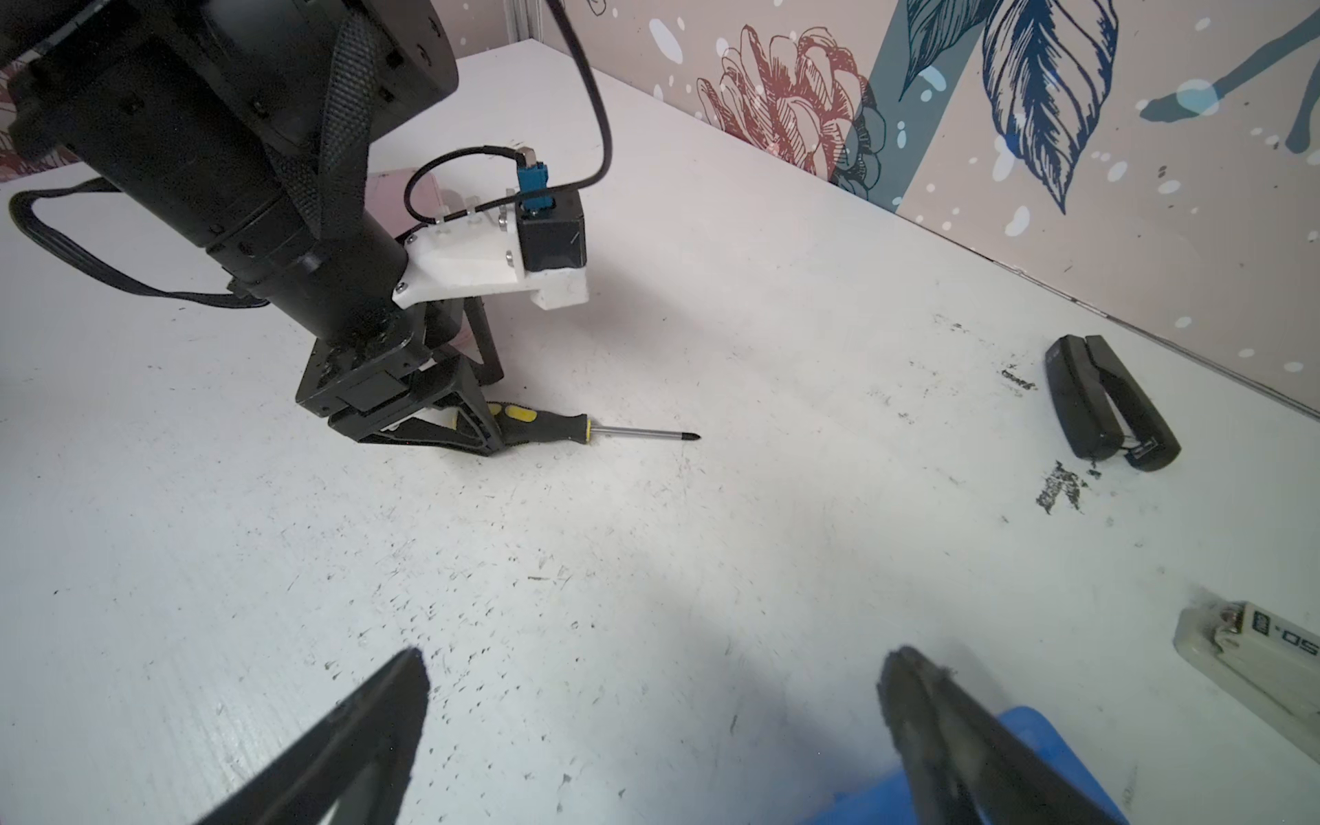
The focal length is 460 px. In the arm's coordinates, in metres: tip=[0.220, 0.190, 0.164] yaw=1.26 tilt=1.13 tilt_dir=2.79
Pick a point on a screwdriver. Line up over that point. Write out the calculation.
Screwdriver: at (524, 425)
Going straight down, the gripper lands at: (621, 739)
Gap right in the image ≈ -0.068 m
Gap up in the image ≈ 0.153 m
Image right, in the arm's axes = (cos(yaw), sin(yaw)) = (cos(1.26), sin(1.26)) = (0.306, 0.952)
Image up, in the arm's axes = (-sin(yaw), cos(yaw)) = (-0.952, 0.306)
Move = gap right * image right + gap up * image up = -0.068 * (0.306, 0.952) + 0.153 * (-0.952, 0.306) = (-0.166, -0.018) m
New position = tip + move = (0.220, 0.190) + (-0.166, -0.018) = (0.054, 0.172) m
Distance to move = sqrt((-0.166)^2 + (-0.018)^2) = 0.167 m
Lined up to begin with (within 0.02 m)? 0.167 >= 0.02, so no
